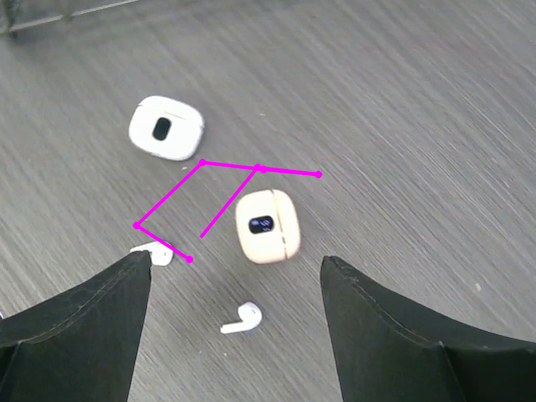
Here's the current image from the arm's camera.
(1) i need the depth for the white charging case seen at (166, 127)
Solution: 0.289 m
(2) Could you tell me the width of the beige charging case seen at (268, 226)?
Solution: 0.044 m
